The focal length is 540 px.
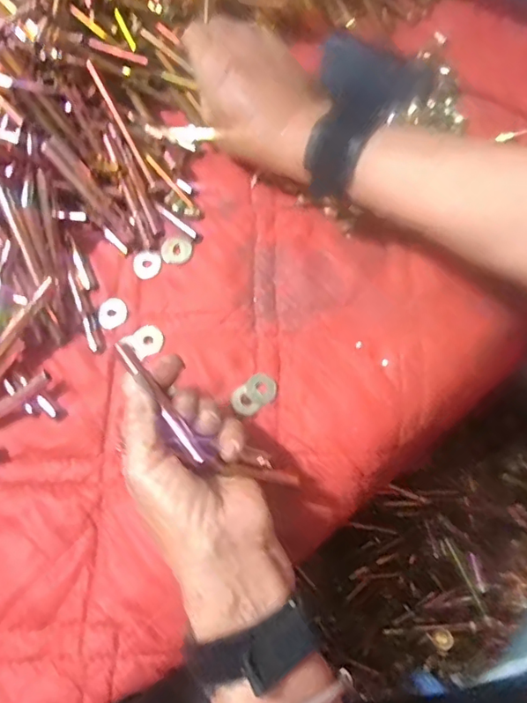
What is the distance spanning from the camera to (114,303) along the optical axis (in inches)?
16.17

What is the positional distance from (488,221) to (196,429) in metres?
0.20

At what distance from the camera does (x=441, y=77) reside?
1.431 feet

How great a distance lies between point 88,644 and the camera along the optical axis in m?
0.34

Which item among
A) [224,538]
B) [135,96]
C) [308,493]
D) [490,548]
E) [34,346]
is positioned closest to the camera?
[224,538]

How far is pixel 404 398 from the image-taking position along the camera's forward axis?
1.234 feet

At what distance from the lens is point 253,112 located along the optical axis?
38.0 centimetres

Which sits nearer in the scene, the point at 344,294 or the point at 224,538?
the point at 224,538

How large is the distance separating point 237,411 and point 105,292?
0.464 ft

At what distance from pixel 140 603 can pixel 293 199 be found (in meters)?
0.31

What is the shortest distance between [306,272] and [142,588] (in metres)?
0.25

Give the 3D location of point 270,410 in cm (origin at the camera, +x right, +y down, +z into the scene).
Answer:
(0.5, 4.2, 37.6)

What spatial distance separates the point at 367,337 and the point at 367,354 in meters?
0.01

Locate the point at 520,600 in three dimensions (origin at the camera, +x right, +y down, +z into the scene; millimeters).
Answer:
(306, 297, 639)

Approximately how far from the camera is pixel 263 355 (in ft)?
1.28

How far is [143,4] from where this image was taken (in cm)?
43.6

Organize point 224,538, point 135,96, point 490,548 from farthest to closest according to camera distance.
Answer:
point 490,548 > point 135,96 > point 224,538

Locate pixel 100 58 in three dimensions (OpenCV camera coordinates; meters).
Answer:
(-0.128, -0.230, 0.422)

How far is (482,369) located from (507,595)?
404 mm

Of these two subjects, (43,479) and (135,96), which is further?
(135,96)

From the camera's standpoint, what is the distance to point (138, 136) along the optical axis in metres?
0.42

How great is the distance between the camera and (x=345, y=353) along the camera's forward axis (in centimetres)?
38.3

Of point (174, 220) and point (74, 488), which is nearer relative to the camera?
point (74, 488)
